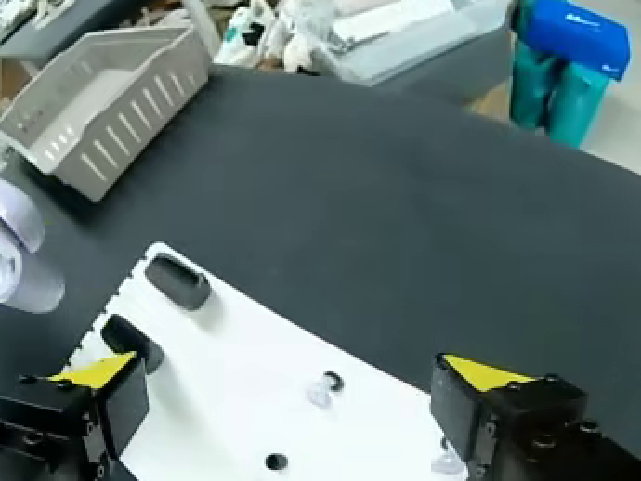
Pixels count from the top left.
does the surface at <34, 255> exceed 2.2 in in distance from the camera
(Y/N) Y
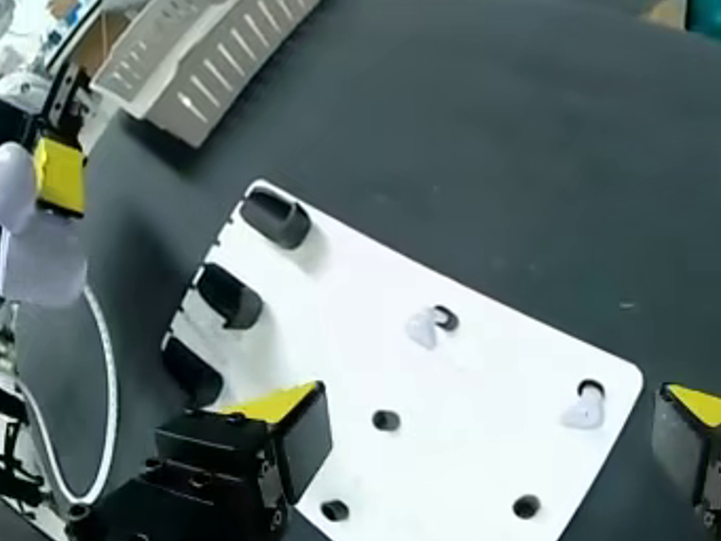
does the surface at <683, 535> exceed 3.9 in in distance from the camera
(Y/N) Y
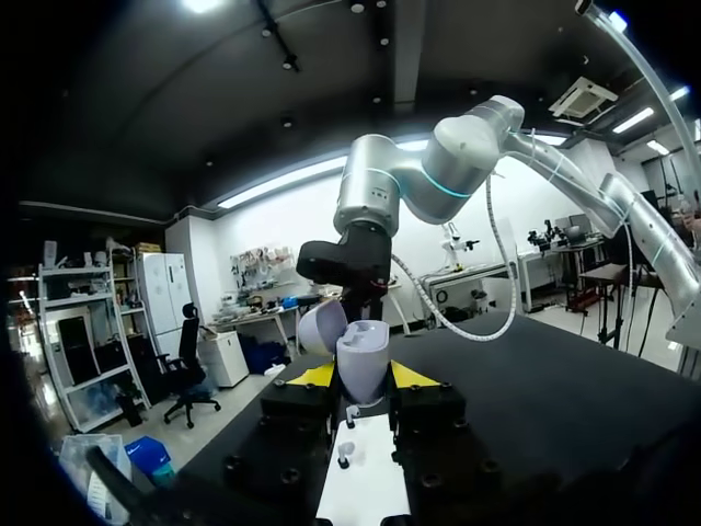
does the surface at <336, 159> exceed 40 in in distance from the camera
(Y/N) Y
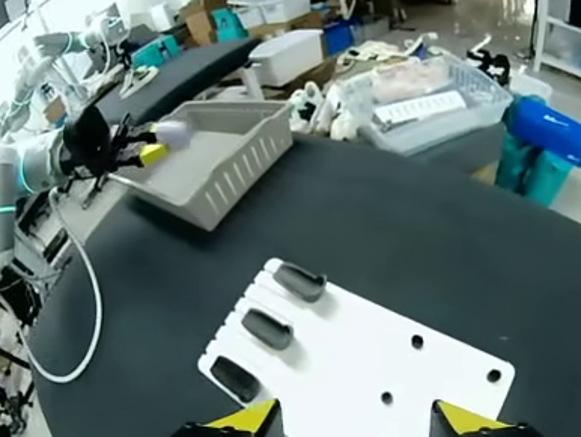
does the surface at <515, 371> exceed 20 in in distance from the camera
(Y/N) N
